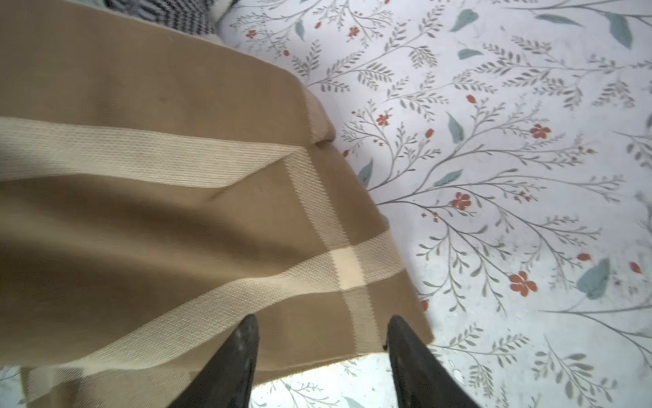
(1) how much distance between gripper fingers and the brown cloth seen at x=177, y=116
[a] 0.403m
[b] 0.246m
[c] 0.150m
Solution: c
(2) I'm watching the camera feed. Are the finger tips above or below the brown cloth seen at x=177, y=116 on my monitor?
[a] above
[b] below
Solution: b
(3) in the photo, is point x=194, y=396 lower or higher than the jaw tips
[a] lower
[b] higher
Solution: a
